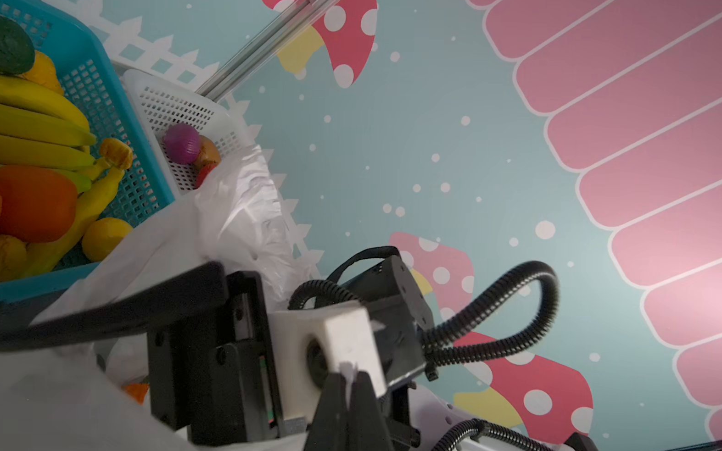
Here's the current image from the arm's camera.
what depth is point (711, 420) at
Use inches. 21.3 inches.
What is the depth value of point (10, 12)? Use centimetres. 35.0 centimetres.
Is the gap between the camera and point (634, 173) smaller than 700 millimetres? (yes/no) Yes.
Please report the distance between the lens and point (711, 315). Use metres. 0.521 metres.
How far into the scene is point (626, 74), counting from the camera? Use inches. 20.1 inches.
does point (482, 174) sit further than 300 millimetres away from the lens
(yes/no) Yes.
